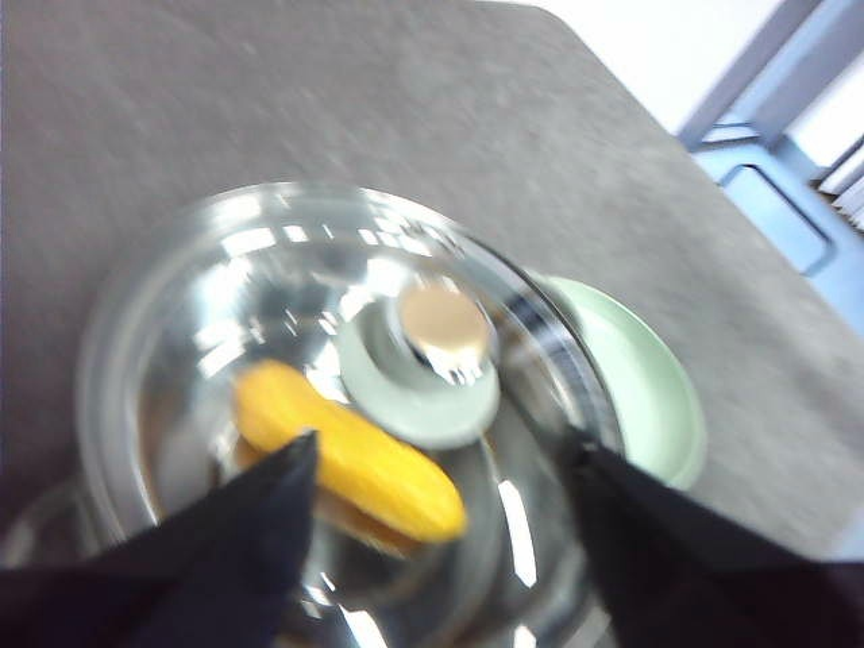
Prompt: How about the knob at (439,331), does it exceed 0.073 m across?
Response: no

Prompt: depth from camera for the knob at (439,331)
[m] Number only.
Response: 0.230

